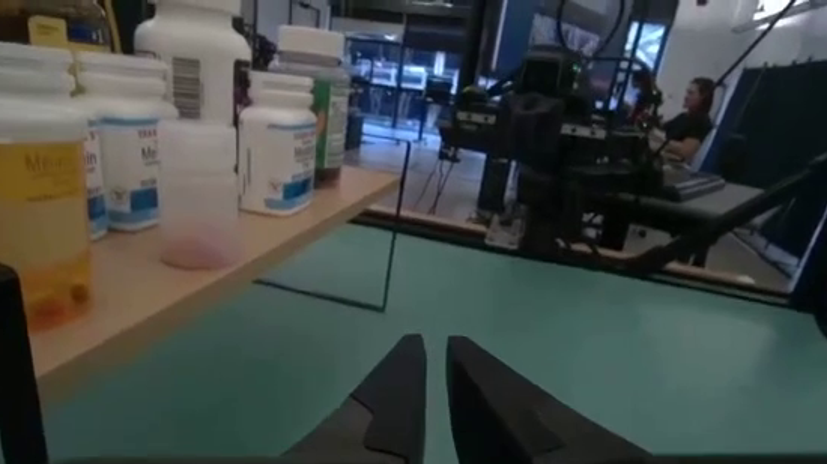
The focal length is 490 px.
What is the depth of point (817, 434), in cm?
41.0
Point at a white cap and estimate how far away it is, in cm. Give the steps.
Location: (308, 39)
Endpoints: (279, 37), (343, 45)
Span in the image = √((343 - 279)² + (45 - 37)²) = 64 px
True span ≈ 4.5 cm
Distance from the camera = focal length × true span / span in the image = 490 × 4.5 / 64 = 34.5 cm
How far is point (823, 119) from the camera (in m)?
2.902
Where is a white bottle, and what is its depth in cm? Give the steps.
Location: (278, 120)
Endpoints: (274, 214), (280, 74)
Span in the image = √((280 - 274)² + (214 - 74)²) = 140 px
True span ≈ 8.2 cm
Distance from the camera = focal length × true span / span in the image = 490 × 8.2 / 140 = 28.7 cm
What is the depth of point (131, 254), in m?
0.220
